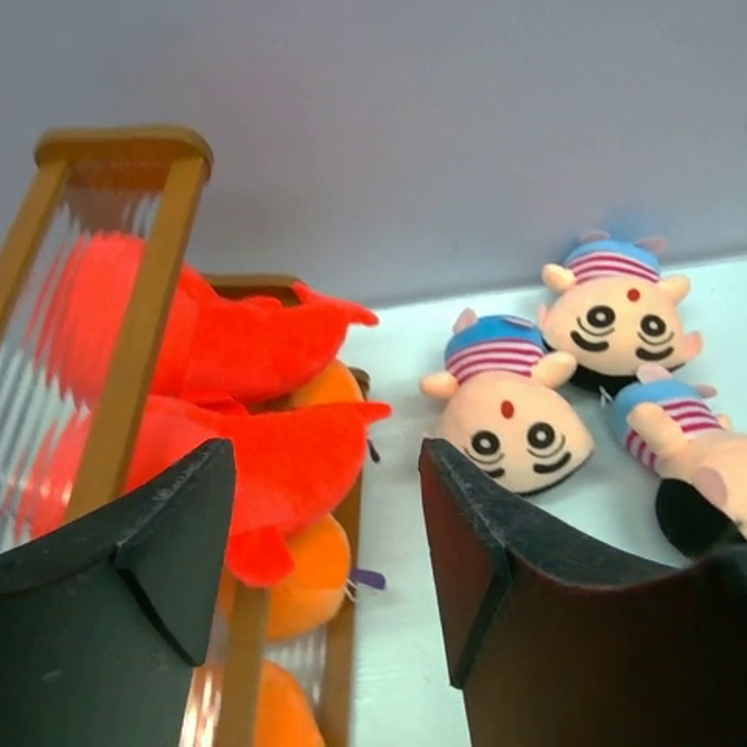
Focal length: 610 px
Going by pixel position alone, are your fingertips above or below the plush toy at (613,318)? below
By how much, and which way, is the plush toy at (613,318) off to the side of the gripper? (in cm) 23.3cm to the right
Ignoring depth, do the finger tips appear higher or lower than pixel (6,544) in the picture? higher
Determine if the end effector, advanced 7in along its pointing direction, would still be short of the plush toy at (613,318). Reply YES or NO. YES
